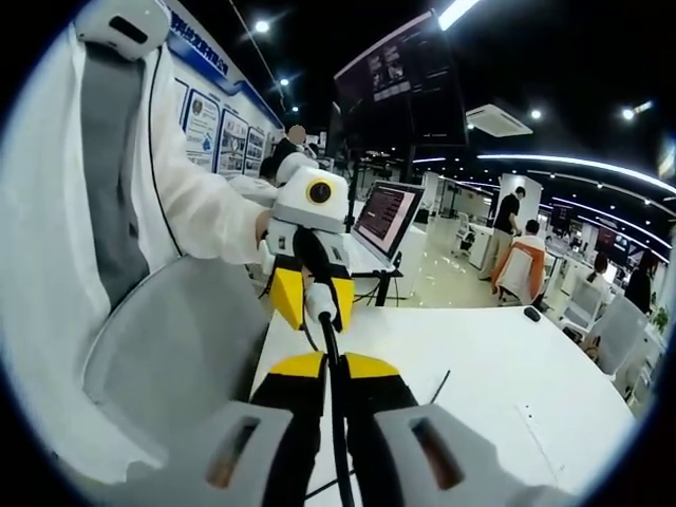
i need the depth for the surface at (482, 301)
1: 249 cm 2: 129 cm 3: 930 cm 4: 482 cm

1

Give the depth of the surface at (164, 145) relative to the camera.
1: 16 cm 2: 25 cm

2

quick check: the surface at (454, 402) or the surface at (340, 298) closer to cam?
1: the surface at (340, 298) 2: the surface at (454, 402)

1

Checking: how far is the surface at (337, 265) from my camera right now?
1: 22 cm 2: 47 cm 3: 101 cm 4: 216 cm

1

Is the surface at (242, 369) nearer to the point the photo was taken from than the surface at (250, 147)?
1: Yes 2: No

1

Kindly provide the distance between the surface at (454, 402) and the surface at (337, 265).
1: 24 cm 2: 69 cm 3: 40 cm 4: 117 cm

3

